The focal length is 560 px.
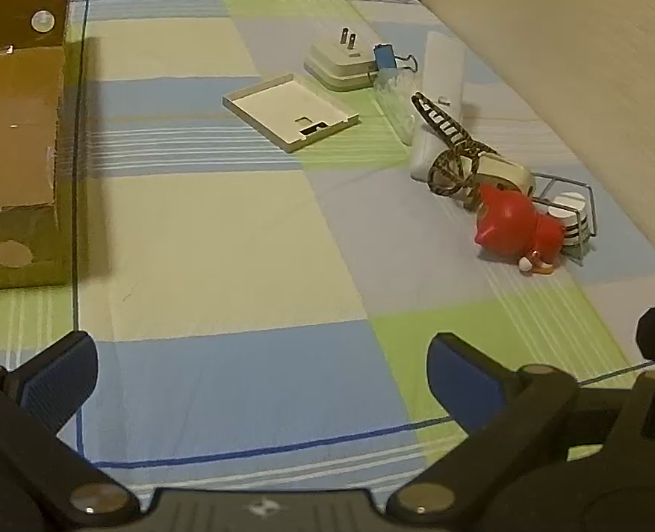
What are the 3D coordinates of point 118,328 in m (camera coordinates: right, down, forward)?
(-0.116, 0.037, 0.297)

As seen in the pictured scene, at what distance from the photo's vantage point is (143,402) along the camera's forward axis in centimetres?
26.9

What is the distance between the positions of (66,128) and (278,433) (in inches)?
11.82

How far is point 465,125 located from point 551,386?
0.46m

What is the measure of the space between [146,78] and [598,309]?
42.9 cm

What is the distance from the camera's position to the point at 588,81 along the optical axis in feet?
1.58

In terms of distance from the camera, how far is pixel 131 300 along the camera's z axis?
31.0cm

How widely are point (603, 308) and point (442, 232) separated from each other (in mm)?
134

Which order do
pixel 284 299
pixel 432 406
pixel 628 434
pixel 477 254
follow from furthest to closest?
1. pixel 477 254
2. pixel 284 299
3. pixel 432 406
4. pixel 628 434

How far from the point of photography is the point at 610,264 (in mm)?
407

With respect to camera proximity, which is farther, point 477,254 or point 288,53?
point 288,53

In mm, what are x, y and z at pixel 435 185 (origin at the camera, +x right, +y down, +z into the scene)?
(83, -60, 422)

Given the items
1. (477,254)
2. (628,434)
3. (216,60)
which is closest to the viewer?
(628,434)

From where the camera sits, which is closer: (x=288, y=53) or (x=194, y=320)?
(x=194, y=320)

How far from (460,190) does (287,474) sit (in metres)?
0.26

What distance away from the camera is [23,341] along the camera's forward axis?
27.6 centimetres

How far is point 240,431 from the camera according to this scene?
0.884 feet

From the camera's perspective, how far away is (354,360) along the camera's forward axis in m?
0.31

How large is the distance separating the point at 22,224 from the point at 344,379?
0.635ft

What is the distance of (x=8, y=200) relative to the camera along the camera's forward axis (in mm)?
340

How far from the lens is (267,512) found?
2.42 inches

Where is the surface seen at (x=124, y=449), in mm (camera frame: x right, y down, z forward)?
(-96, 92, 250)

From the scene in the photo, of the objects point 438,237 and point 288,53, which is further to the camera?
point 288,53
